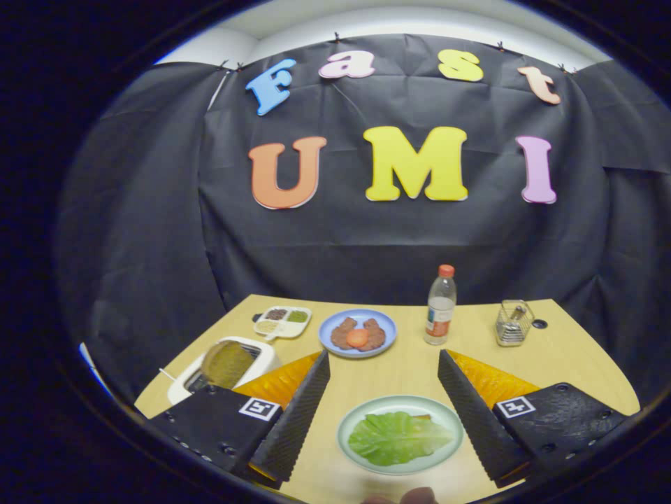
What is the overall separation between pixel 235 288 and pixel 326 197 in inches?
24.29

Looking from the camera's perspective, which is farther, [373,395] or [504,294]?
[504,294]

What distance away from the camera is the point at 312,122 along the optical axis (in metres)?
0.73

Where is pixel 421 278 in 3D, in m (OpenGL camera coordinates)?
(0.309, -0.110, -0.774)

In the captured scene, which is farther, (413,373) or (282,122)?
(282,122)

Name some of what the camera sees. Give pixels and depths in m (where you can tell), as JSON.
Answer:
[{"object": "light wooden table", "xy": [407, 374], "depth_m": 0.392}, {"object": "blue plate", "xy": [334, 323], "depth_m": 0.606}, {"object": "bottle", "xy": [440, 306], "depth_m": 0.438}, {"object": "pale green plate", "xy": [353, 420], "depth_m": 0.274}, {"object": "toaster", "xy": [260, 355], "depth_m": 0.293}, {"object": "leafy greens", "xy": [398, 437]}]

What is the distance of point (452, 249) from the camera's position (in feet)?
2.34

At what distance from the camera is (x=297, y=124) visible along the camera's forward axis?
0.74 meters

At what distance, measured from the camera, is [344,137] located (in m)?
0.72

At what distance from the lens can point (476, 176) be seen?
0.62 meters

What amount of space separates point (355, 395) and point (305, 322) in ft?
1.01

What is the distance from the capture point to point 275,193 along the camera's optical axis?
827 mm

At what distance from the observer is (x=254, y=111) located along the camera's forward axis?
750mm

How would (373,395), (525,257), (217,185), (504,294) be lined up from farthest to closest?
(217,185) → (504,294) → (525,257) → (373,395)

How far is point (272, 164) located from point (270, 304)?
602 mm

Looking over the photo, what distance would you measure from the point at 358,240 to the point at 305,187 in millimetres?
302

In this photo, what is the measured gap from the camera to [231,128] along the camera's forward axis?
0.77 meters

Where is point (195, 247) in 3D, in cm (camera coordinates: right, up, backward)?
(-62.0, 2.6, -83.4)
